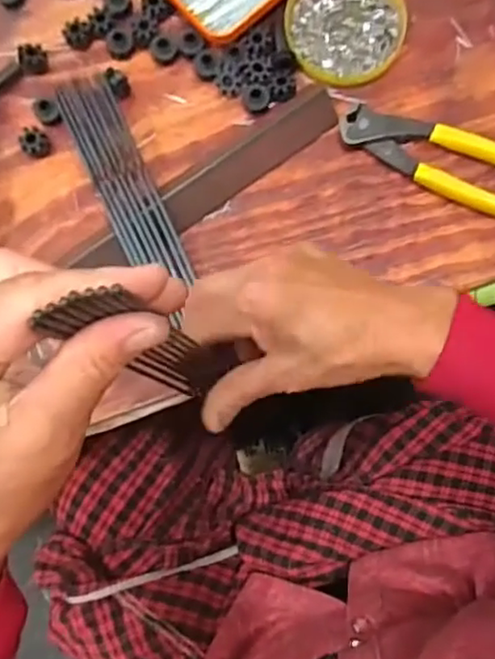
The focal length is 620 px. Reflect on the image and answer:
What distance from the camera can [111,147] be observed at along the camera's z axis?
1.458ft

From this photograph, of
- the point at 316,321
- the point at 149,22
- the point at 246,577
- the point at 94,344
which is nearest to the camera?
the point at 94,344

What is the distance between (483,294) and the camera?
0.46m

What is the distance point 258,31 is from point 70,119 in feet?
0.48

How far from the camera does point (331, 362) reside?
333mm

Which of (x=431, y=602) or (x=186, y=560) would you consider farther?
(x=186, y=560)

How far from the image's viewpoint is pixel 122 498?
57.6 cm

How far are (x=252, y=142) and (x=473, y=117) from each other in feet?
0.52

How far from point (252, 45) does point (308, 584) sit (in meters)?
0.42

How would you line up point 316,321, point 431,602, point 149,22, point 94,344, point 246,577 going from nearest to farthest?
point 94,344 < point 316,321 < point 431,602 < point 149,22 < point 246,577

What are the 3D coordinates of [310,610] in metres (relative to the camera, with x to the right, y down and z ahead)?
(0.051, 0.230, 0.483)

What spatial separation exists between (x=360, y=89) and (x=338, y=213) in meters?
0.09

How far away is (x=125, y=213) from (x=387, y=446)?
0.981ft

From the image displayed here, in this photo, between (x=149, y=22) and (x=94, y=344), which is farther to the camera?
(x=149, y=22)

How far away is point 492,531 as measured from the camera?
1.651 ft

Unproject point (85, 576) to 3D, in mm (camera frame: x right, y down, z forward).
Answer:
(-138, 213, 530)

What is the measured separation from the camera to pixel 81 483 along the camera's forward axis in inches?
22.78

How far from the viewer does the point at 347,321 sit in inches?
12.77

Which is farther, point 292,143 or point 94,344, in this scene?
point 292,143

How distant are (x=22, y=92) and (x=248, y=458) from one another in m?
0.82

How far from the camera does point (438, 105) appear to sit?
0.46 meters

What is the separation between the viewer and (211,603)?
1.756 feet

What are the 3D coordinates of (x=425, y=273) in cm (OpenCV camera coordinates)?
(12.5, -3.8, 43.6)
